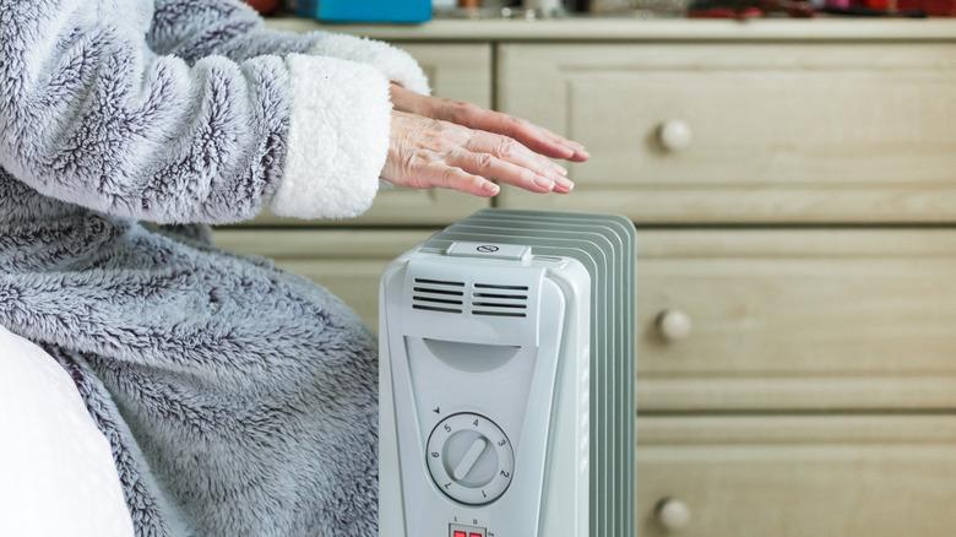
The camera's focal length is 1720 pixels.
### How broad is the round dial in feet? Tell me briefly.
Roughly 0.2 ft.

### Before I go further, how long is the white cuff of sleeve at <333, 139> in feet? Tell me briefly.
I'd put the white cuff of sleeve at <333, 139> at 0.4 ft.

### Estimate how far from the lens the white cuff of sleeve at <333, 139> is. [feet] Tell me briefly.
It's 4.8 ft away.

